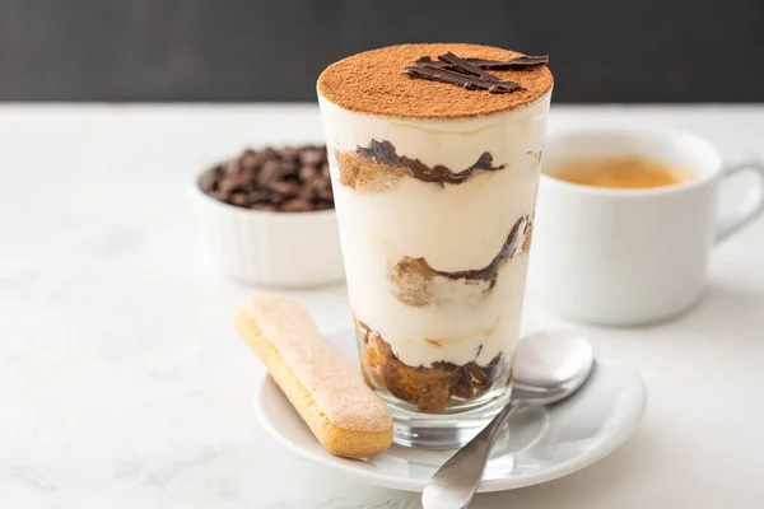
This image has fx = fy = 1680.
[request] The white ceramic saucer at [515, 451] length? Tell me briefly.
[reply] About 12.5 cm, I think.
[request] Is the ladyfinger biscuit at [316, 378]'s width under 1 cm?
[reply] no
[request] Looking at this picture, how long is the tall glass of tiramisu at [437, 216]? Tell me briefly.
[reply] Approximately 12.8 cm.
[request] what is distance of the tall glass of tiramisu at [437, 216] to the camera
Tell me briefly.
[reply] Around 55.1 cm.
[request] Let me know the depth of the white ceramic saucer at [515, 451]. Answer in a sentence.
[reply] The white ceramic saucer at [515, 451] sits about 58.5 cm away.
